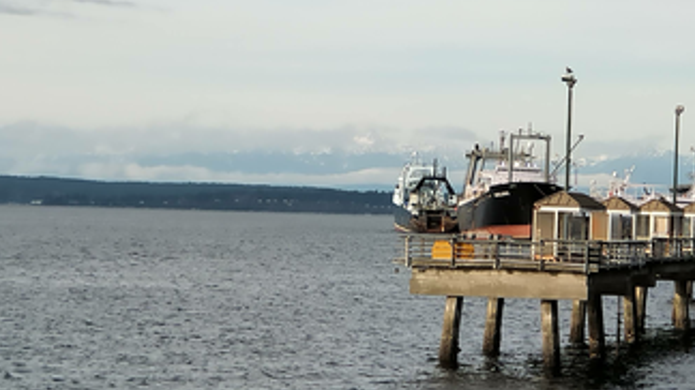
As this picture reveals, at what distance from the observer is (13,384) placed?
39.3 m

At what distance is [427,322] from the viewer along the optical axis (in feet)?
201

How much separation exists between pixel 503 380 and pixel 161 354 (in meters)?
13.6

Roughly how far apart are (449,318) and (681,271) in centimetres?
1330

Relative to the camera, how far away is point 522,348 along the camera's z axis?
48.4m

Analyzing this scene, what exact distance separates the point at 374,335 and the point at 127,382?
16.4m

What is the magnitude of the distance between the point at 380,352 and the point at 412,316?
57.6 feet

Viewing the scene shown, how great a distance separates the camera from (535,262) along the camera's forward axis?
39.5m

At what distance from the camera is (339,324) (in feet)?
197

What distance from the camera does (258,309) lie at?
68.7m

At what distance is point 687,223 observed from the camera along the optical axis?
67.9m

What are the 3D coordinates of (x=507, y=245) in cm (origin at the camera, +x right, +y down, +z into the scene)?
(489, 154, 4161)

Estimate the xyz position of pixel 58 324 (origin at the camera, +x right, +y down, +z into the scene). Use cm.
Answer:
(-1199, 538, 5822)

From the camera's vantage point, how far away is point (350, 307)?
71165 millimetres

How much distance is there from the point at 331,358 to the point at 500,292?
8314 mm

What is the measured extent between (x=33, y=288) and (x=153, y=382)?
142 feet

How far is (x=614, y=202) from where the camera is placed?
200 ft

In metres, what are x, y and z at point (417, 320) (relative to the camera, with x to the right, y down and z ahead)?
(3.19, 5.71, 62.39)
